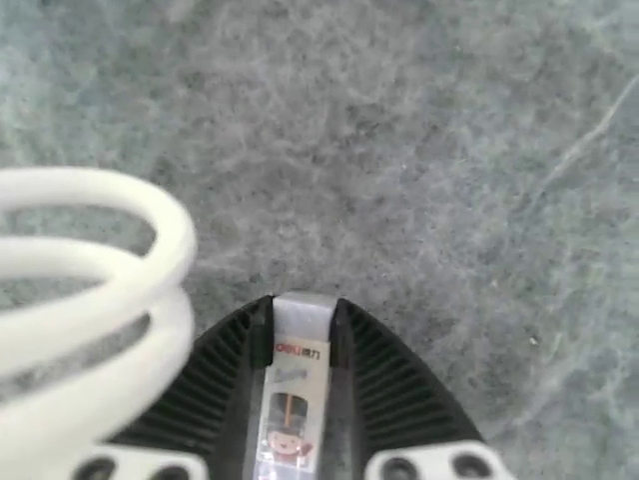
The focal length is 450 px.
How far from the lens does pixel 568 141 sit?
12.2cm

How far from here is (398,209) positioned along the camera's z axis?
0.410 ft

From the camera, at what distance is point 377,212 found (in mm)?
125

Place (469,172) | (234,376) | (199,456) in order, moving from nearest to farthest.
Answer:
1. (199,456)
2. (234,376)
3. (469,172)

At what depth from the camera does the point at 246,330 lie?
4.36 inches

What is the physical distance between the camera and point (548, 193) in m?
0.12

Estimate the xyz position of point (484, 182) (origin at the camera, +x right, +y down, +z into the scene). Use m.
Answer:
(0.043, -0.016, 0.123)

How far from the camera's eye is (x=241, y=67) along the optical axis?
0.13 m

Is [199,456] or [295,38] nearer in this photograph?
[199,456]

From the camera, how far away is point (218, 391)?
0.308 ft

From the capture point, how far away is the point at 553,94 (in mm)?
121

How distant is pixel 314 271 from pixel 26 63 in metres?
0.10

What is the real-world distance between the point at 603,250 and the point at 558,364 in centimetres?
3.4

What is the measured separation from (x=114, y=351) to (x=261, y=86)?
0.282ft

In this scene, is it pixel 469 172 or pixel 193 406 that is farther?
pixel 469 172

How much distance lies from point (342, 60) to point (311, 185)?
0.04 metres

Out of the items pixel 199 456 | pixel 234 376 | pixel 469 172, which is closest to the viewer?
pixel 199 456

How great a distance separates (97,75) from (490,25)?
0.11m

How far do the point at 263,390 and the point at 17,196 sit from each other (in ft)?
0.30

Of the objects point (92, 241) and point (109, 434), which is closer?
point (109, 434)

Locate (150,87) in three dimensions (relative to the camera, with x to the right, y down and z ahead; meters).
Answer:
(-0.051, -0.043, 0.128)

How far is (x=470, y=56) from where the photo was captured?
0.400 feet

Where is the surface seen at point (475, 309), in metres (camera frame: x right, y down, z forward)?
(0.041, 0.019, 0.125)
